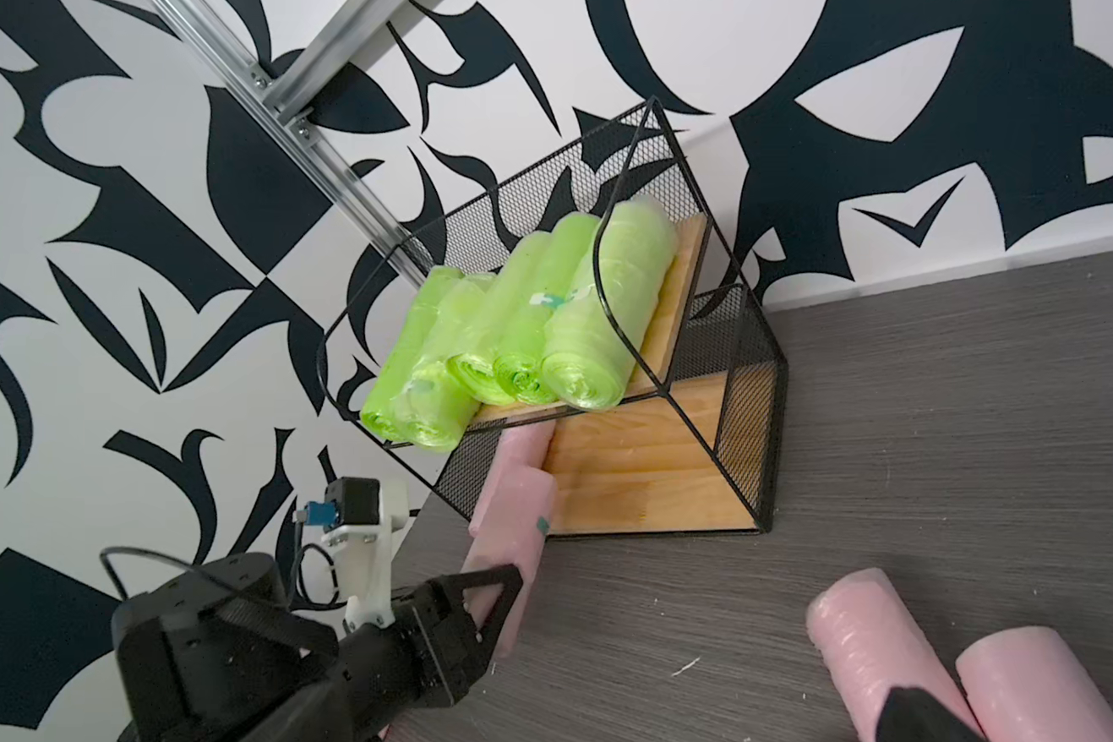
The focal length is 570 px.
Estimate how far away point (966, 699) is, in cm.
27.9
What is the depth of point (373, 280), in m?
0.758
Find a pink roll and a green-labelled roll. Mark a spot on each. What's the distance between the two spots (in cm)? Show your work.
Pink roll: pixel (1050, 722), depth ≈ 24.0 cm
Green-labelled roll: pixel (520, 349), depth ≈ 35.5 cm
Difference across the image ≈ 29.0 cm
Depth difference = 35.5 - 24.0 = 11.5 cm
Distance = sqrt(difference across the image^2 + depth difference^2) = sqrt(29.0^2 + 11.5^2) = 31.2 cm
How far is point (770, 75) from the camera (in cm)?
45.3
